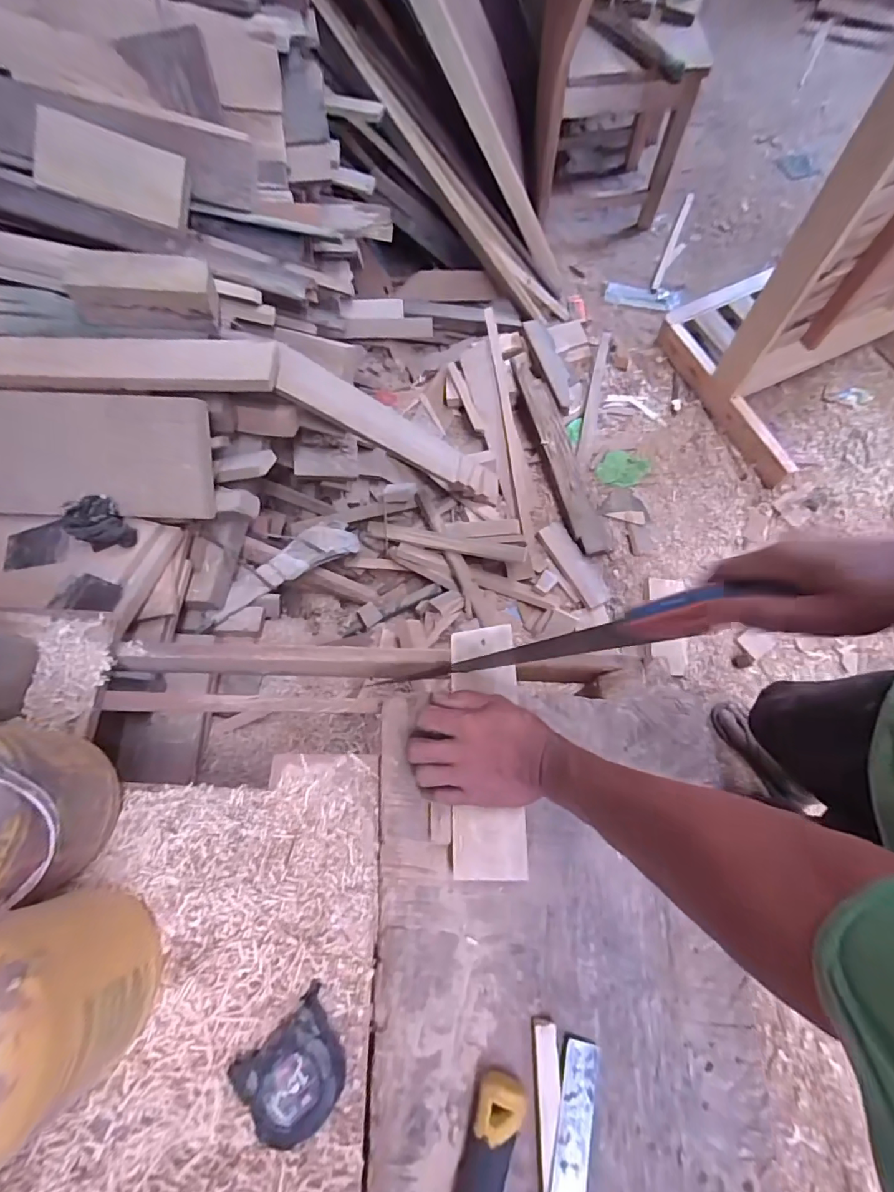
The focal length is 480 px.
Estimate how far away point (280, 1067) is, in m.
0.418
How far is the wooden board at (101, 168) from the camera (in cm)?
79.1
